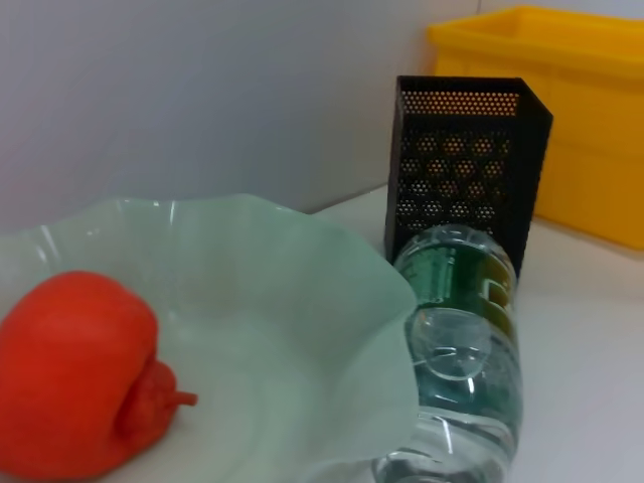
Tell me whether the fruit plate at 332,292 is closer to the camera than the orange at 75,377. (Y/N)
=> N
Do you think the surface at 571,276 or the bottle at 465,352 is closer to the camera?
=> the bottle at 465,352
How far from the camera would you say the surface at 91,388 is?
=> approx. 22.6 cm
From where this photo was taken, how far away is the surface at 632,97?
=> approx. 36.0 cm
The surface at 66,147 and the surface at 208,430: which of them is farther from the lens?
=> the surface at 66,147
how far away is the orange at 75,377 from the fruit plate at 332,292
=> approx. 11.9 cm
